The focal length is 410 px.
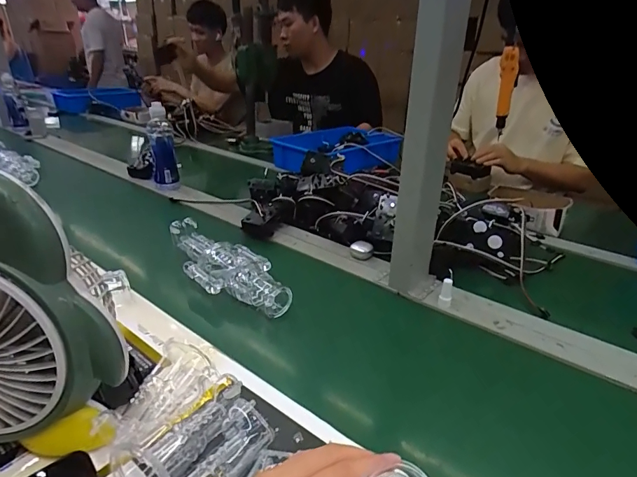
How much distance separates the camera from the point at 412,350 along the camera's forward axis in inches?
29.38

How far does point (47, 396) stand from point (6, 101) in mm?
1989

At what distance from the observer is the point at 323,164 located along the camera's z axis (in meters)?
1.032

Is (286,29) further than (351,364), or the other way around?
(286,29)

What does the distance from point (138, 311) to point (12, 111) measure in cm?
176.6

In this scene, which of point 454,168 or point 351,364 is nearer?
point 351,364

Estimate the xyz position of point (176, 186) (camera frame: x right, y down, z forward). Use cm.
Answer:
(-40.3, -14.8, 116.5)

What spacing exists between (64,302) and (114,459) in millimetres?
165

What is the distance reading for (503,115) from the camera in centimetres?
105.2

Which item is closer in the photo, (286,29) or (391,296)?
(391,296)

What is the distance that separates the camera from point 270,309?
2.109ft

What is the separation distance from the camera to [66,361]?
38.8 cm

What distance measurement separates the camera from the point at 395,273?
72.4 centimetres

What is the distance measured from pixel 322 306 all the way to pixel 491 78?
1056 mm

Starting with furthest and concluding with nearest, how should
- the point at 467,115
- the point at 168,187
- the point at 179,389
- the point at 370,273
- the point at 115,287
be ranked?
1. the point at 467,115
2. the point at 168,187
3. the point at 370,273
4. the point at 115,287
5. the point at 179,389

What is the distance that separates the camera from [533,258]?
2.664 feet

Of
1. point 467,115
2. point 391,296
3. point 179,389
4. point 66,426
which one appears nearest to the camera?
point 66,426

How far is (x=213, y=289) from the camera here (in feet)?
2.204

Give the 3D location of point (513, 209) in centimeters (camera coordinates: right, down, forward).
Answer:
(43.0, -6.4, 90.8)

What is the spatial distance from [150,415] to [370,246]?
508 millimetres

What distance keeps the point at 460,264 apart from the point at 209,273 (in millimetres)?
481

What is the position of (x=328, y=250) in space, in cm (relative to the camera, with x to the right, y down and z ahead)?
(2.1, 2.5, 85.4)

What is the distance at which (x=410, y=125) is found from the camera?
23.83 inches
